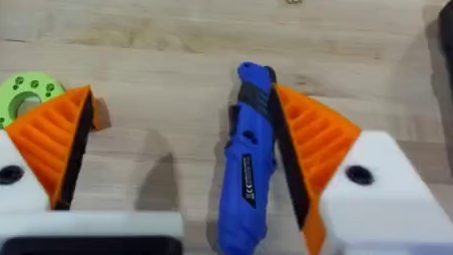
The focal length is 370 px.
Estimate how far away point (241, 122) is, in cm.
38.5
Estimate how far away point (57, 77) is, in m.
0.445
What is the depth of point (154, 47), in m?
0.460
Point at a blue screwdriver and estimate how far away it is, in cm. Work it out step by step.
Position in the image: (250, 159)
Opposite edges: (226, 159), (275, 164)
Size in the image = √((275 - 226)² + (164 - 159)²) = 49 px
Actual size ≈ 5.0 cm
Depth = focal length · actual size / size in the image = 370 · 5.0 / 49 = 37.8 cm
